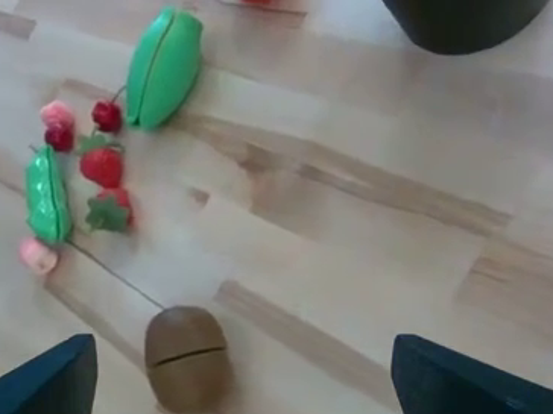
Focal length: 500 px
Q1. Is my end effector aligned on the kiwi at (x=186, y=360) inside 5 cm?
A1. No.

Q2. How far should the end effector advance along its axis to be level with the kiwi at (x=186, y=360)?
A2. 0.147 m.

